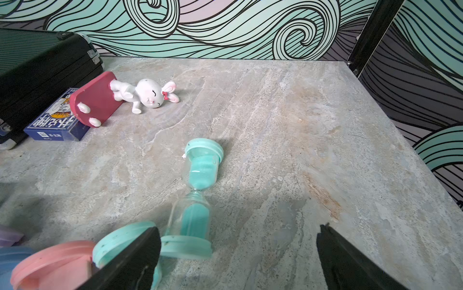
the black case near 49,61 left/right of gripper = left
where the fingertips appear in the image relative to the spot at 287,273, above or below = above
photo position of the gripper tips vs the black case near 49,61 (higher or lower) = lower
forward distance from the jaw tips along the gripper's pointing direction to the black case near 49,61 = 8.0 in
